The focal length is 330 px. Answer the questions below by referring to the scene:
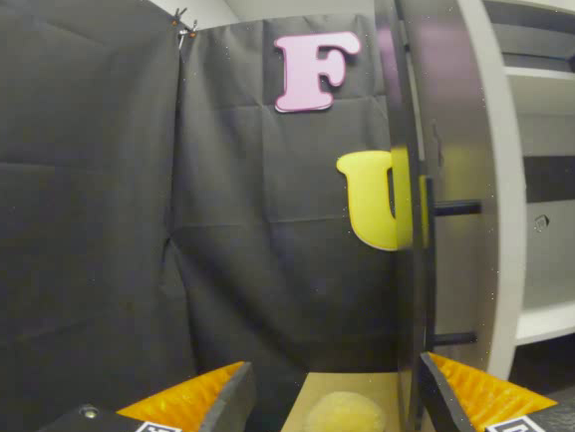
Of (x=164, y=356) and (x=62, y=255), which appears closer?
(x=62, y=255)

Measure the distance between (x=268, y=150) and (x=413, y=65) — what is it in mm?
664

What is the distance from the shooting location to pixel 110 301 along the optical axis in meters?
0.755

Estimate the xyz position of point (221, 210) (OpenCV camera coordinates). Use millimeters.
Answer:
(-217, -21, 1033)

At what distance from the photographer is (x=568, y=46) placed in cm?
40.9

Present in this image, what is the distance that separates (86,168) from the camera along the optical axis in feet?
2.404

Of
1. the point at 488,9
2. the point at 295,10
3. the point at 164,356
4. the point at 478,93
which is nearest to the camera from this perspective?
the point at 478,93

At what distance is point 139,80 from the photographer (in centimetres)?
91.1

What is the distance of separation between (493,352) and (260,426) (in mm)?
1284

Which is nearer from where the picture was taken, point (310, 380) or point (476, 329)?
point (476, 329)

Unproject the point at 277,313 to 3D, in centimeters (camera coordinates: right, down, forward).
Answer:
(-3.8, 36.1, 99.6)

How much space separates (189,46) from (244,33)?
24.3cm

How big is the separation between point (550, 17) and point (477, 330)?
62.5 cm

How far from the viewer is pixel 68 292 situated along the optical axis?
642 millimetres

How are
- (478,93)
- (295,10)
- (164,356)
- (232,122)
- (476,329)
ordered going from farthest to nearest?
1. (295,10)
2. (232,122)
3. (164,356)
4. (476,329)
5. (478,93)

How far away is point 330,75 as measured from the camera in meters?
0.958

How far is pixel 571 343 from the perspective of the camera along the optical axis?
0.501 meters

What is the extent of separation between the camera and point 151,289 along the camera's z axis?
906mm

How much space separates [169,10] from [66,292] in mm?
1365

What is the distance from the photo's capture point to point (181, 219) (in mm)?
1062

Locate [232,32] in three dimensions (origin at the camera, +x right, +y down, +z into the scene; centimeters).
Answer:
(-24.0, -80.8, 105.1)

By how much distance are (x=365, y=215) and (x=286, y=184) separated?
0.267 meters

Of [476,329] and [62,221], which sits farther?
[62,221]
